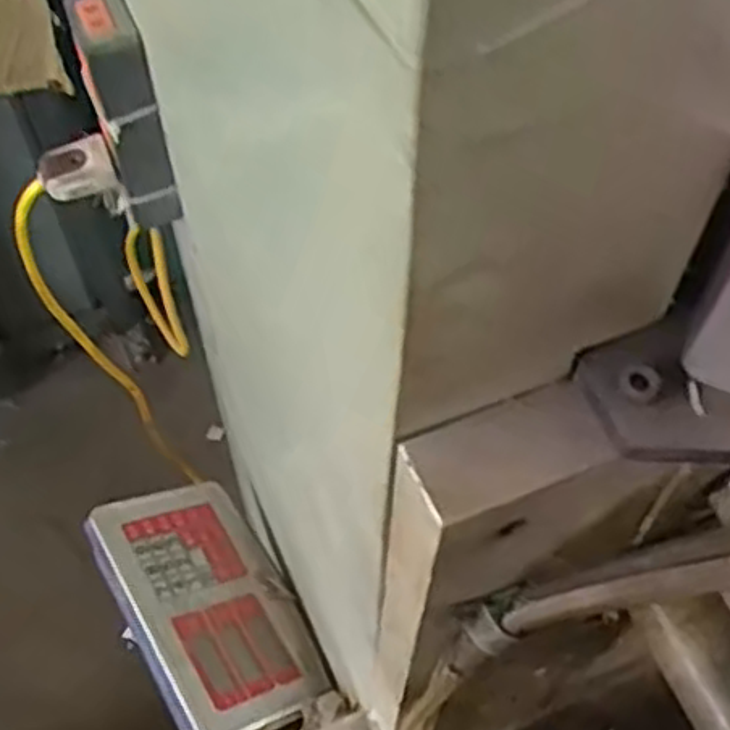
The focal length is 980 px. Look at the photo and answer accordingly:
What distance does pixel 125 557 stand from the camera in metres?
0.841

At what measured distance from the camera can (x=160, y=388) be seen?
1672mm

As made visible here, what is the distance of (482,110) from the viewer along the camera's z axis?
0.637ft

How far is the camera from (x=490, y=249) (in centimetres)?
24.2

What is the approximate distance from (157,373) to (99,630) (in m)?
0.489

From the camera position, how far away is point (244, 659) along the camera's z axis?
2.715 ft

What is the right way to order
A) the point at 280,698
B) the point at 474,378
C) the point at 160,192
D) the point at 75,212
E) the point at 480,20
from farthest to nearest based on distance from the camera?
1. the point at 75,212
2. the point at 280,698
3. the point at 160,192
4. the point at 474,378
5. the point at 480,20

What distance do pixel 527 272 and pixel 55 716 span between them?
1.199 meters

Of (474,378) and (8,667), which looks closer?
(474,378)

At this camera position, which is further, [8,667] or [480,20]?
[8,667]

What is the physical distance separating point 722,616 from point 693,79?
33.5 cm

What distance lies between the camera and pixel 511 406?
318mm

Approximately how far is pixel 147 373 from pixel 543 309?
142.5 cm

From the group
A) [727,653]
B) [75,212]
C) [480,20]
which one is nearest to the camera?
[480,20]

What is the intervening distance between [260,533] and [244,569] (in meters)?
0.049

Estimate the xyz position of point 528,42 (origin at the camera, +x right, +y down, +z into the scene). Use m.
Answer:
(0.031, -0.060, 0.184)

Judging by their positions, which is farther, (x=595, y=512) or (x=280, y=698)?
(x=280, y=698)

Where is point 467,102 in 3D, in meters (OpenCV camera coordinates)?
(0.020, -0.051, 0.190)

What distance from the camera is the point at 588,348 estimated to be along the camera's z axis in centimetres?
31.1

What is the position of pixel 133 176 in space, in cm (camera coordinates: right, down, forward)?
(-14.6, -11.9, 61.5)

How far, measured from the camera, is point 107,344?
1608 millimetres

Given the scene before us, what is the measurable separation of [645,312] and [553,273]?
53 mm

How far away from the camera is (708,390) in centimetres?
30.9
